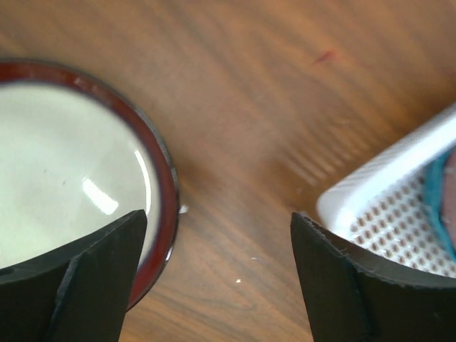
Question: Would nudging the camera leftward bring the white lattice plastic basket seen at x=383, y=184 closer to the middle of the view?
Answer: No.

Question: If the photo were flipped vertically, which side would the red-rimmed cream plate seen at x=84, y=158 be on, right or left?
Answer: Left.

